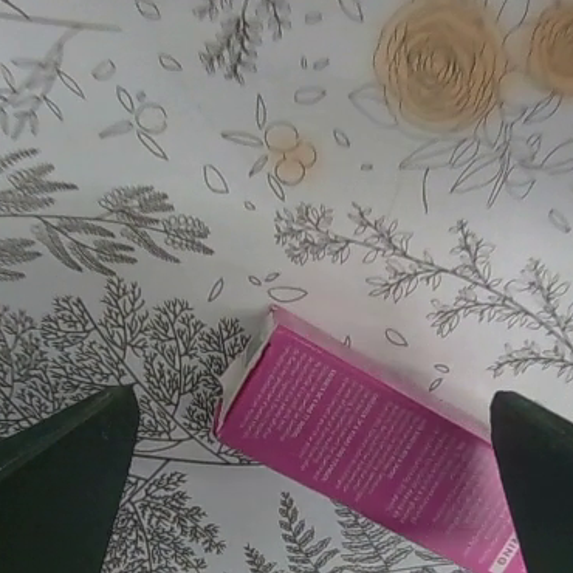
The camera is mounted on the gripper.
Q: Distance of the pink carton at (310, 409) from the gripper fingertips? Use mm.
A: ~3 mm
